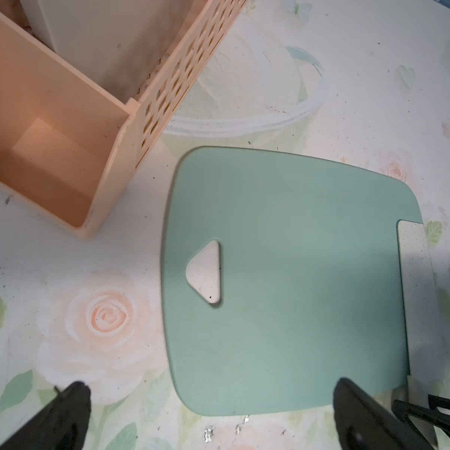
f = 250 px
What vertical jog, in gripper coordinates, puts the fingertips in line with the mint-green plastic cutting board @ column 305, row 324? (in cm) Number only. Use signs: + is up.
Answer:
-10.8
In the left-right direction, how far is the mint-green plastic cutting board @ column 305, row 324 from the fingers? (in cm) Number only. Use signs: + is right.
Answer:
9.5
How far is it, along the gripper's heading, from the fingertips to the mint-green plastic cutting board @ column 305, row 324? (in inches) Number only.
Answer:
5.1
